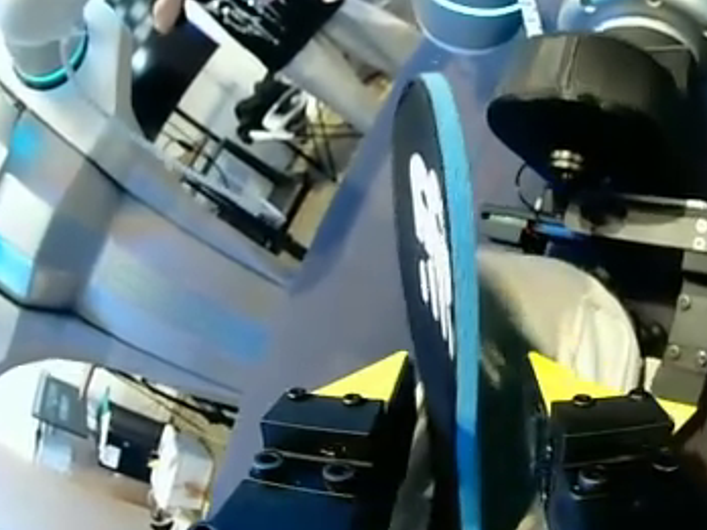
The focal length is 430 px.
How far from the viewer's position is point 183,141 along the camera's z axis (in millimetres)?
2522

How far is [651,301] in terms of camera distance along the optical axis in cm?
17.8

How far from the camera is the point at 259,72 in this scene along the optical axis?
265.7cm

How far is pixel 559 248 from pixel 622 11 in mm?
119

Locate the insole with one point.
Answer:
[439, 291]

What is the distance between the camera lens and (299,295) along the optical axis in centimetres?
45.4

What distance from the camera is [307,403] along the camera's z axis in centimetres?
9.6

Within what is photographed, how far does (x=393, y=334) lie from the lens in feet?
1.055

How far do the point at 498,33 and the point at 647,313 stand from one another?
0.765 ft

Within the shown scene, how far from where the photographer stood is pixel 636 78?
9.8 cm

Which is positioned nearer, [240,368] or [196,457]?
[240,368]

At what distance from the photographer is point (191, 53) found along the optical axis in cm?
222.4

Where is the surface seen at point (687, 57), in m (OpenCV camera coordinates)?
(0.133, -0.083, 0.119)

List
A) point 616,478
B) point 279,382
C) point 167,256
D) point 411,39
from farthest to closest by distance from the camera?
point 411,39 → point 167,256 → point 279,382 → point 616,478

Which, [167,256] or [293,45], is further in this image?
[293,45]

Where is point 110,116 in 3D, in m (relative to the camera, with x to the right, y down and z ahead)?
(-0.360, -0.185, 0.515)

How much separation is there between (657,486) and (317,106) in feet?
7.605

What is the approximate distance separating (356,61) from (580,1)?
1478 mm
